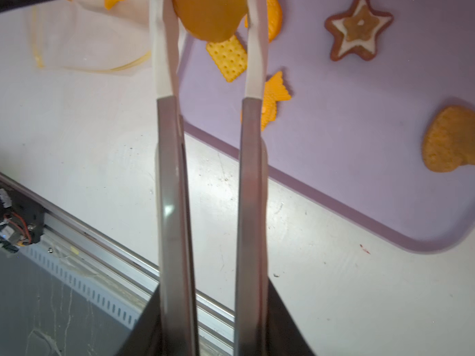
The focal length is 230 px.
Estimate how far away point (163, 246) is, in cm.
8.0
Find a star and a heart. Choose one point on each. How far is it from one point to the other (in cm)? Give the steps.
Star: at (359, 28), depth ~ 20.1 cm
Heart: at (460, 139), depth ~ 19.4 cm
Offset in the image plane ~ 12.2 cm
Depth offset = 20.1 - 19.4 = 0.7 cm
Straight-line distance = sqrt(offset in the image plane**2 + depth offset**2) = sqrt(12.2**2 + 0.7**2) = 12.2 cm
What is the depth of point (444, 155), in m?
0.20
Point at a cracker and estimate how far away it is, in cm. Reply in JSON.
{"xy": [227, 57], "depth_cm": 24.7}
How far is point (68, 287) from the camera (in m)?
0.41
